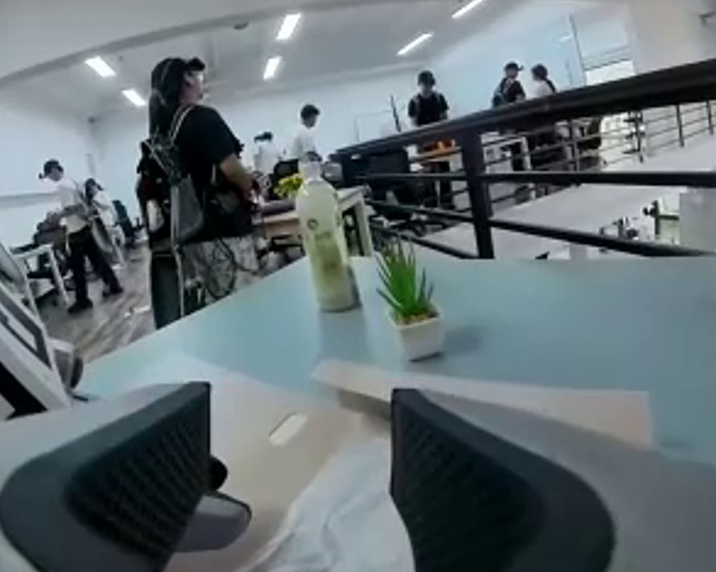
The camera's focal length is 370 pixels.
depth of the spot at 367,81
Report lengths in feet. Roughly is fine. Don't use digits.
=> fifteen feet
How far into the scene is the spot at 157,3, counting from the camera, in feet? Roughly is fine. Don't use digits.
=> six feet
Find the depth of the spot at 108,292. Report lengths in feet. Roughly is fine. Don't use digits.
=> thirteen feet
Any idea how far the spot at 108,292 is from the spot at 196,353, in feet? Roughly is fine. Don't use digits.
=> fourteen feet
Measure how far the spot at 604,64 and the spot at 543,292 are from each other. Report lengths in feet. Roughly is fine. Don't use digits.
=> twenty feet
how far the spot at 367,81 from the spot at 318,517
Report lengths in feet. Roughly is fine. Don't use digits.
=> eighteen feet
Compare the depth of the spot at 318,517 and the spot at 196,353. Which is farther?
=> the spot at 196,353
